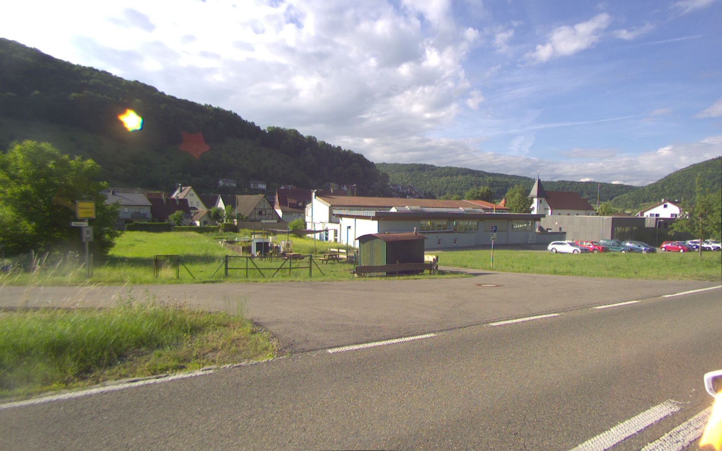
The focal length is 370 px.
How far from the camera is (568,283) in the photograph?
37.1 ft

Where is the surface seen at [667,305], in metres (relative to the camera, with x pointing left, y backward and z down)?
(-6.22, -7.58, 1.52)

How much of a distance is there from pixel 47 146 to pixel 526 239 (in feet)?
202

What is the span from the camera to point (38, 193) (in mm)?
26415

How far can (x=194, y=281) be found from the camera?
41.5 ft

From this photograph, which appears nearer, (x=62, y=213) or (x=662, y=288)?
(x=662, y=288)

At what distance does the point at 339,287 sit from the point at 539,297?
5.23 meters

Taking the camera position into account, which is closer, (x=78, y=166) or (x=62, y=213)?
(x=62, y=213)

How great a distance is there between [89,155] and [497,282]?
112 ft

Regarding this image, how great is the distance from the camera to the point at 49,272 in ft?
50.3

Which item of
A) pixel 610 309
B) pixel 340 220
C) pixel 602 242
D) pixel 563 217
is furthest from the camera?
pixel 563 217

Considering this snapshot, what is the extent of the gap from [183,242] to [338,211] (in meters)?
24.5

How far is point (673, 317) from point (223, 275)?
14.4 metres

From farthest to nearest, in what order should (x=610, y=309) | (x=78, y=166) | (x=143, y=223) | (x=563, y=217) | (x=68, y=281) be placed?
(x=563, y=217), (x=143, y=223), (x=78, y=166), (x=68, y=281), (x=610, y=309)

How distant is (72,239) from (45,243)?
1560 millimetres

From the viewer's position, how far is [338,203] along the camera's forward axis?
215 feet

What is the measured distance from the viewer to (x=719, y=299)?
8.32 metres

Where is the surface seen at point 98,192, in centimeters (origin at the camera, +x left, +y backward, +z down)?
(2054, -2866, -262)

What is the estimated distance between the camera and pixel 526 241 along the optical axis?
59.3m

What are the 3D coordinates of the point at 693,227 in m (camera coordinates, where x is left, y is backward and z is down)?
(-29.85, -33.56, -0.03)

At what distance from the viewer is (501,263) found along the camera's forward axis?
24233mm

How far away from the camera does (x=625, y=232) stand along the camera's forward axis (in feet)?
235

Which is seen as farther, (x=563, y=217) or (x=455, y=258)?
(x=563, y=217)
